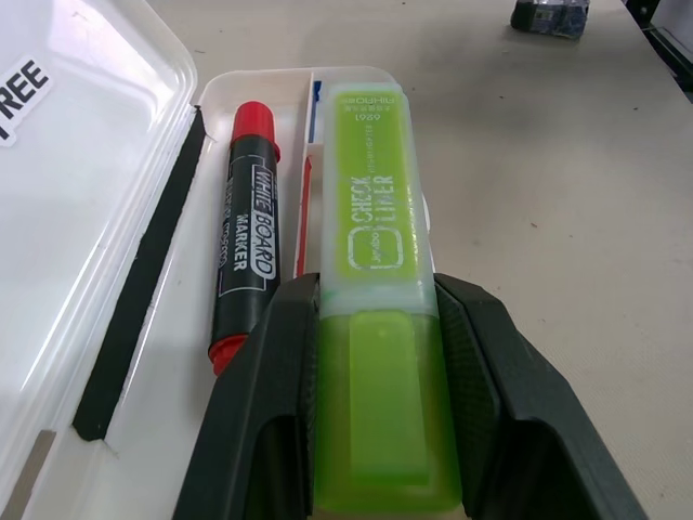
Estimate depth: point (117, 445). 10.7 cm
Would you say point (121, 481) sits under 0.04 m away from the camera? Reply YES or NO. NO
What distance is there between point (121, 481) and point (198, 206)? 9.6 cm
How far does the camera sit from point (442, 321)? 8.4 cm
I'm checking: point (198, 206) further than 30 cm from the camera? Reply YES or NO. NO
